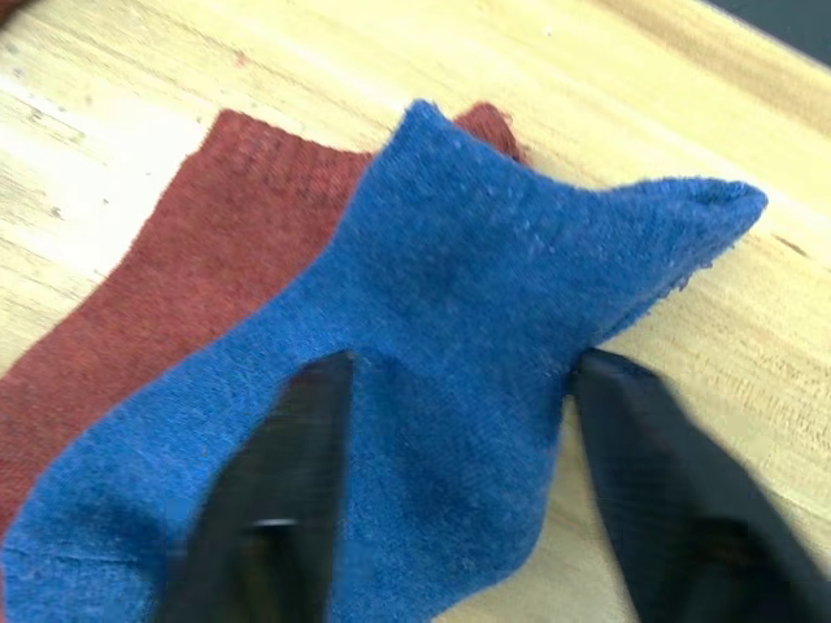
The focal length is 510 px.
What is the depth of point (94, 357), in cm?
11.4
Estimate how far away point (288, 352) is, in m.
0.098
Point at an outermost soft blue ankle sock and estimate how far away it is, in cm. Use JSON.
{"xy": [471, 273], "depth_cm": 9.2}
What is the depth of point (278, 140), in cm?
11.9
